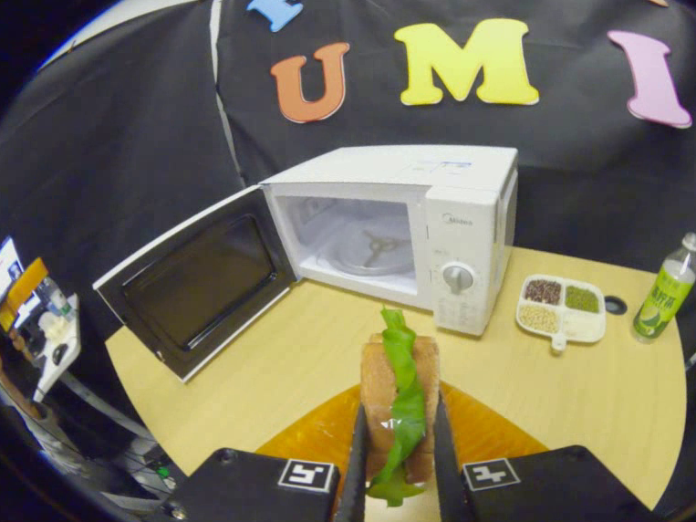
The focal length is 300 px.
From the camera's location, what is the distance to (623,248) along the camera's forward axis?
1.577 feet

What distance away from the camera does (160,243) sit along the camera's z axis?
37.6cm

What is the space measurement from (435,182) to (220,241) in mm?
364

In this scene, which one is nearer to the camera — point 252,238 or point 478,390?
point 478,390

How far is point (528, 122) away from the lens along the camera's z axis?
0.496 meters

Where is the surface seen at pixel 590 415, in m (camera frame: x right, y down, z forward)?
(0.300, 0.225, 0.220)

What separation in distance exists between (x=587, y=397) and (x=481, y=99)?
0.706 m

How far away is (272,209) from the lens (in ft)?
1.769

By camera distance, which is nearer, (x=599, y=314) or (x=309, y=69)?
(x=599, y=314)

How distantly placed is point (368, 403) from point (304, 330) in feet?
1.372

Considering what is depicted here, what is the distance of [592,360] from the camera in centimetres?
29.1

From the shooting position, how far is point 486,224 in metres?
0.284

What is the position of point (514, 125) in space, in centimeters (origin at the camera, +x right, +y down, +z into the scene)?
(36.9, -36.3, 52.1)

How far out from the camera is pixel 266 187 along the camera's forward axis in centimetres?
51.5

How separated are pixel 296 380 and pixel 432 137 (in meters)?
0.681

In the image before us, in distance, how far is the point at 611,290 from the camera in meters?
0.393

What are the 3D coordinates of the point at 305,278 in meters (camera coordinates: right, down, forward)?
(-0.099, 0.045, 0.659)

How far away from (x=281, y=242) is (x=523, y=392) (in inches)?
20.54

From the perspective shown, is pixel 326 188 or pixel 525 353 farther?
pixel 326 188

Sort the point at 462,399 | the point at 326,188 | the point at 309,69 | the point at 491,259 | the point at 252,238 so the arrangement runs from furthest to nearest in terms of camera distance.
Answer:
the point at 309,69
the point at 252,238
the point at 326,188
the point at 491,259
the point at 462,399

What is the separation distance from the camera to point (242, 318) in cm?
53.8

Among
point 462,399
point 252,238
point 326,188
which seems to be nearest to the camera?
point 462,399

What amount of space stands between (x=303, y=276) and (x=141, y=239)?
0.882 m
